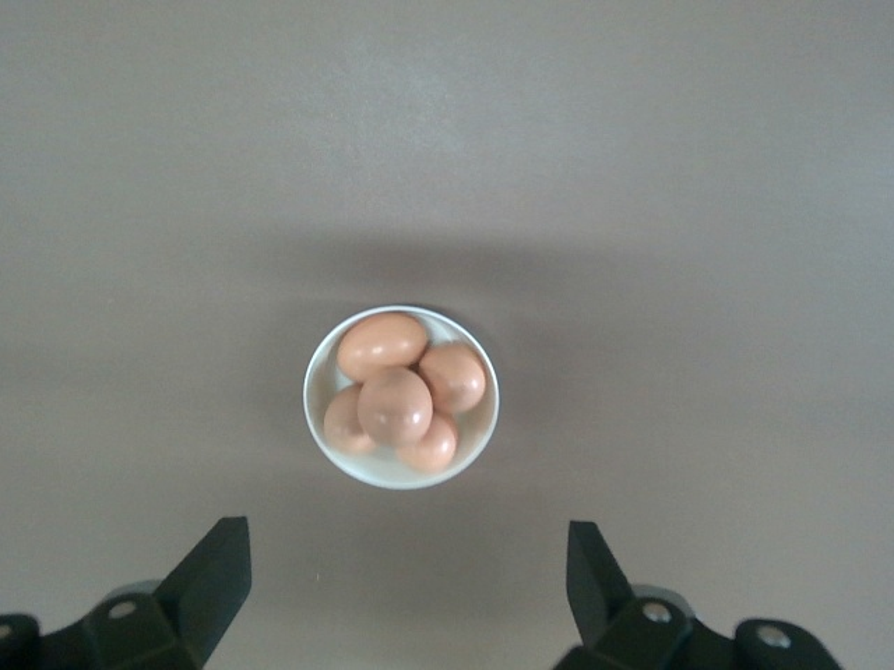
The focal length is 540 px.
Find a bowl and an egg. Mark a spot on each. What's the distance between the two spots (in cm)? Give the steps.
Bowl: at (377, 468), depth ~ 34.9 cm
Egg: at (389, 338), depth ~ 32.8 cm
Offset in the image plane ~ 8.5 cm
Depth offset = 34.9 - 32.8 = 2.1 cm
Straight-line distance = sqrt(offset in the image plane**2 + depth offset**2) = sqrt(8.5**2 + 2.1**2) = 8.8 cm
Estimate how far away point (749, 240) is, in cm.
35.3
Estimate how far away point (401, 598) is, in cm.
42.1
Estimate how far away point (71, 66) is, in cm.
32.0
